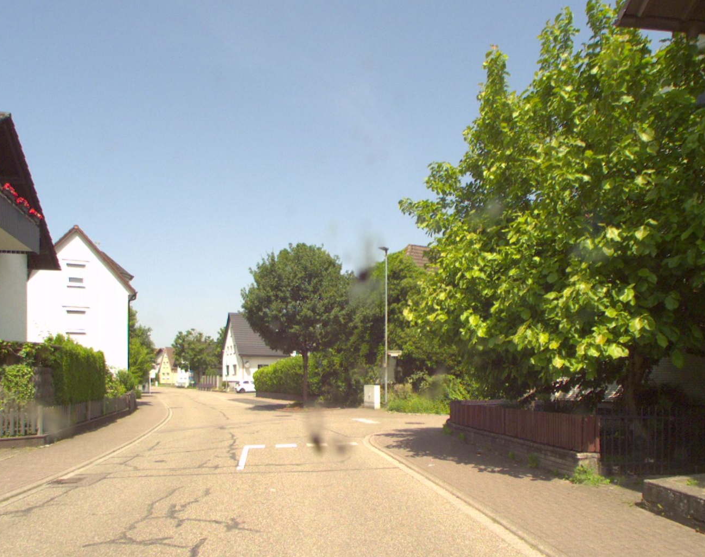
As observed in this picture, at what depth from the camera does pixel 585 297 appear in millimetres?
7064

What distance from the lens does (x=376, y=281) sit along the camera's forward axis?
31.1 m

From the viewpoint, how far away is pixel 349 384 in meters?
29.1

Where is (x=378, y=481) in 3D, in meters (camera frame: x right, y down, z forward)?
(0.38, 3.00, 7.50)

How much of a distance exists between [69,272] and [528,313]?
27442 millimetres

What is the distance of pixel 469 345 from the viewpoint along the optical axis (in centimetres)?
882

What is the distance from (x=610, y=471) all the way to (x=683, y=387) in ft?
21.4

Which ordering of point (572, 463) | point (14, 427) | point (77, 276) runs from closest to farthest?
point (572, 463) → point (14, 427) → point (77, 276)

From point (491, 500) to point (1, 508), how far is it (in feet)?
20.3

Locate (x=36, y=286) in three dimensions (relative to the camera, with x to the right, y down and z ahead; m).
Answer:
(-16.89, 0.44, 27.60)

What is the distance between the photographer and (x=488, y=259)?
8660 mm

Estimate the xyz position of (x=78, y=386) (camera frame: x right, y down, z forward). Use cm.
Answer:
(-820, 314, 1497)

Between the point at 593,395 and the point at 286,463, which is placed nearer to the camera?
the point at 286,463

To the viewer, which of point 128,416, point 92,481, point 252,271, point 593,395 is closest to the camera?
point 92,481

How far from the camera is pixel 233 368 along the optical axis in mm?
63914

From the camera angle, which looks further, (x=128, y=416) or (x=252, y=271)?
(x=252, y=271)

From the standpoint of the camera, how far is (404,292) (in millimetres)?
27667

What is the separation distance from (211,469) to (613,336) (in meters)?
6.65

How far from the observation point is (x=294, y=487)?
7.11 metres

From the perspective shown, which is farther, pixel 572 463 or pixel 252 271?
pixel 252 271

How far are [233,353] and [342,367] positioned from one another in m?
35.3

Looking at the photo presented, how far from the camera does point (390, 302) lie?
29.6 m

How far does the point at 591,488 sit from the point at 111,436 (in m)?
12.7
